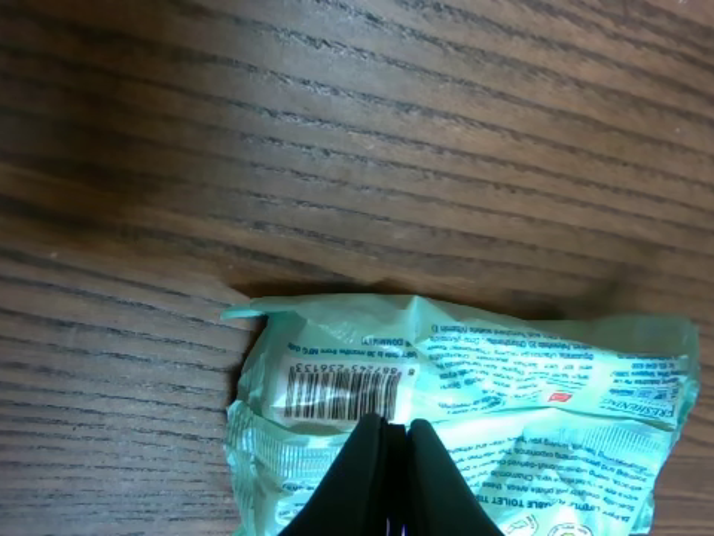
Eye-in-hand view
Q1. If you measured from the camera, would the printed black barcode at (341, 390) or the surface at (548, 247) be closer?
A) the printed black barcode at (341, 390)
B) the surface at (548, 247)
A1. A)

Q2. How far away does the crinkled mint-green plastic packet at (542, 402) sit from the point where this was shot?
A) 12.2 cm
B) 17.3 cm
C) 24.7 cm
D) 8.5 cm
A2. A)

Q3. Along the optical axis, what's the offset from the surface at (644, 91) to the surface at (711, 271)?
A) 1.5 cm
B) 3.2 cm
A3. B)

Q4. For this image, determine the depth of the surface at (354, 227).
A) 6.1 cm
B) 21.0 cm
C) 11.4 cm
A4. C)

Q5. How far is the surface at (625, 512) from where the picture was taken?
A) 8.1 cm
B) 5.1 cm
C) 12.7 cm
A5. C)

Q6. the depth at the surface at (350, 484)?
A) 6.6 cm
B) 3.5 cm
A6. A)

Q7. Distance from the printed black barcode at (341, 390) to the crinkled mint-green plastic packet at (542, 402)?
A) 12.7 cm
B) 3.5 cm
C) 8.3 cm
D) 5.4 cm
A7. D)

